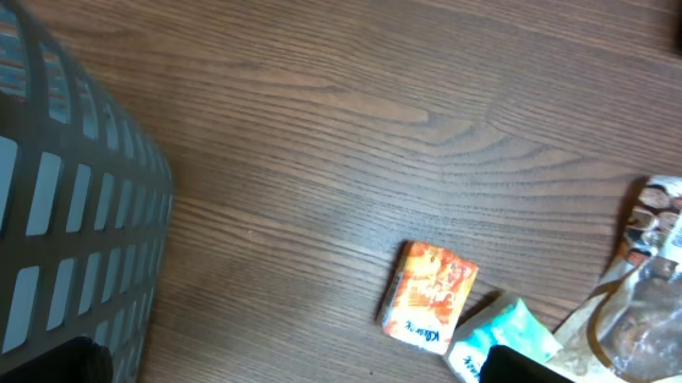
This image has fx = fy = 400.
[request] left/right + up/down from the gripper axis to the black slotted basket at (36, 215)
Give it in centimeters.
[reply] 7.6 to the left, then 2.2 up
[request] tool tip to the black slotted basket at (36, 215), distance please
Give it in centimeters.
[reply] 8.7
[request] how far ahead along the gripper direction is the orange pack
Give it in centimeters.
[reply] 18.0
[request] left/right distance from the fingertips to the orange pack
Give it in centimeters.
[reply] 10.6 to the right
